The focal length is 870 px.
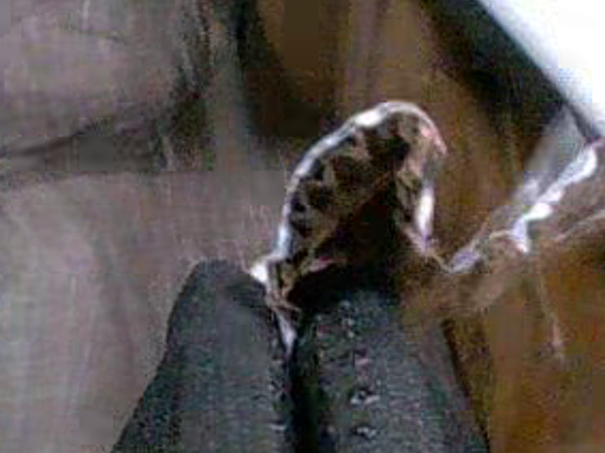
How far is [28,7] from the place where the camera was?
3.187 feet

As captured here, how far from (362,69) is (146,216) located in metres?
0.48

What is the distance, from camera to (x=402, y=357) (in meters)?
0.08

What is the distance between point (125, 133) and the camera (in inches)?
33.73

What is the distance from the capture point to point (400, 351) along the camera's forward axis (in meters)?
0.08

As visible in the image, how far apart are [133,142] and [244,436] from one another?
818mm

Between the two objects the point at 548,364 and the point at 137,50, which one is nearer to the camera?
the point at 548,364

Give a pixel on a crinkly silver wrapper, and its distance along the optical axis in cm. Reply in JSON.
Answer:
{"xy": [388, 189], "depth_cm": 8.9}

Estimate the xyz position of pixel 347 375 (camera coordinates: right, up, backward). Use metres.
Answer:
(0.003, -0.013, -0.073)

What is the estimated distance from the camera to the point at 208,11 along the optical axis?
1.02 metres

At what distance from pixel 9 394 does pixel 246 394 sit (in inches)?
19.56

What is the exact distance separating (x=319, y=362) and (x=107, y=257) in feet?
1.89

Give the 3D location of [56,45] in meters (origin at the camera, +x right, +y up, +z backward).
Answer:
(-0.264, 0.193, -0.901)

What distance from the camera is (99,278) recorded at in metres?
0.61

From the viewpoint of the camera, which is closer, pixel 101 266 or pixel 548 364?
pixel 548 364

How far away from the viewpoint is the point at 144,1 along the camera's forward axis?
99.4cm

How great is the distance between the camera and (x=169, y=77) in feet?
2.86

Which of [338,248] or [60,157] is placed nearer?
[338,248]
